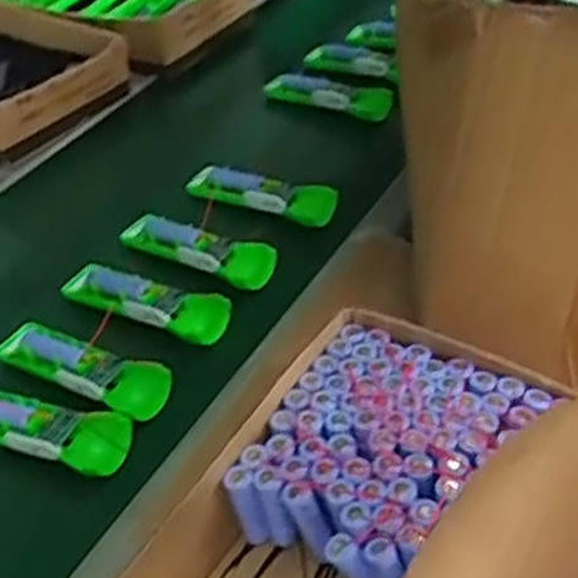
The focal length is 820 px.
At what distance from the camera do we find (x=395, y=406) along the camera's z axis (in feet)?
1.750

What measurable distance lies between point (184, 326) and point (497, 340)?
0.841 ft

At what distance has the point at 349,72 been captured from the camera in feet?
3.175

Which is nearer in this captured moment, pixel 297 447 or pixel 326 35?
pixel 297 447

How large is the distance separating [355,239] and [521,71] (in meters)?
0.309

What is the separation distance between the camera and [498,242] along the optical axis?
0.601 m

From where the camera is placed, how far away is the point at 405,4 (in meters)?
0.574

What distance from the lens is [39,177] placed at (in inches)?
41.66

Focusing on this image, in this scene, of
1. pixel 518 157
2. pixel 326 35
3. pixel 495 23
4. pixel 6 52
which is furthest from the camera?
pixel 326 35

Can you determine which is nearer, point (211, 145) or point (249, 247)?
point (249, 247)

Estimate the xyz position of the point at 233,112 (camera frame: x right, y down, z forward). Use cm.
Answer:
(-7.6, -24.0, 111.8)

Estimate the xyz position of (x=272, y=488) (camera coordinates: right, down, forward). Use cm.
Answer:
(-1.0, 12.2, 50.0)

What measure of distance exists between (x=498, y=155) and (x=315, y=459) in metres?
0.236

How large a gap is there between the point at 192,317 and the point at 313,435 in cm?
20.9

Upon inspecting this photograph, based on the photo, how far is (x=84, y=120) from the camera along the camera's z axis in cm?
96.5

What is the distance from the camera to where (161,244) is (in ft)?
2.540

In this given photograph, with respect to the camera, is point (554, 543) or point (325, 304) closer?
point (554, 543)

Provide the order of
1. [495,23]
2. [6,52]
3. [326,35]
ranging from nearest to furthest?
[495,23] → [6,52] → [326,35]

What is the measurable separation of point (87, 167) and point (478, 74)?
0.670m

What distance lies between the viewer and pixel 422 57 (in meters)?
0.556

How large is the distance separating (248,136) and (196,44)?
5.60 inches

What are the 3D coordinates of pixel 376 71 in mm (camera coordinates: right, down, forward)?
(99, -245, 928)

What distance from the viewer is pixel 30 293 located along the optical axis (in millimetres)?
1132
